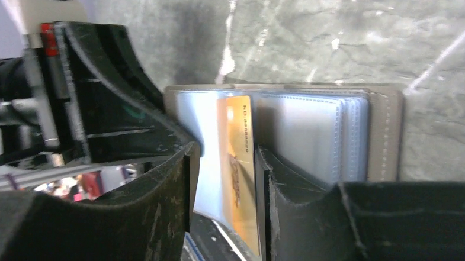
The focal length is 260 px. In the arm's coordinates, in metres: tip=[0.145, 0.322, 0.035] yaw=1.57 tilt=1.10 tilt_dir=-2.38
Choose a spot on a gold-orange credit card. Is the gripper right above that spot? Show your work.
Gold-orange credit card: pixel (234, 106)
Spot straight below the gripper: (234, 148)
Gap right in the image ~ 0.002 m
Gap up in the image ~ 0.025 m
Image right, in the arm's axes = (cos(yaw), sin(yaw)) = (cos(1.57), sin(1.57)) = (0.001, 1.000)
Image up, in the arm's axes = (-sin(yaw), cos(yaw)) = (-1.000, 0.001)
Move = gap right * image right + gap up * image up = 0.002 * (0.001, 1.000) + 0.025 * (-1.000, 0.001) = (-0.025, 0.002) m
Goal = tip + move = (0.145, 0.322) + (-0.025, 0.002) = (0.120, 0.324) m
Length of the move = sqrt((-0.025)**2 + 0.002**2) = 0.025 m
Lined up (within 0.02 m)? 0.025 >= 0.02, so no
